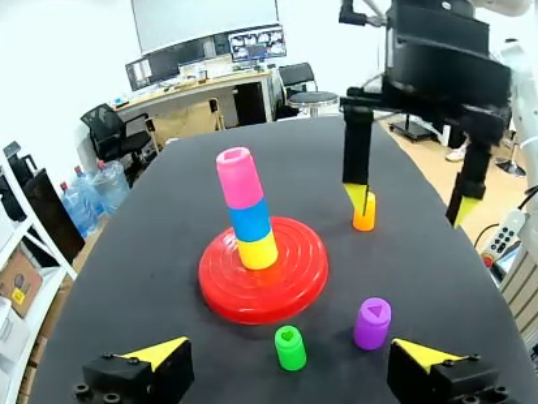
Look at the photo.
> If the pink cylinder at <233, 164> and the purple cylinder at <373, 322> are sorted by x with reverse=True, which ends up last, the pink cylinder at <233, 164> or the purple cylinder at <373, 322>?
The pink cylinder
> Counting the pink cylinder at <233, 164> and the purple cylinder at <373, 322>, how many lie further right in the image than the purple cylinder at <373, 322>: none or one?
None
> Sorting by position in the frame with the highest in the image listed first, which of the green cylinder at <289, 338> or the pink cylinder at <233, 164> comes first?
The pink cylinder
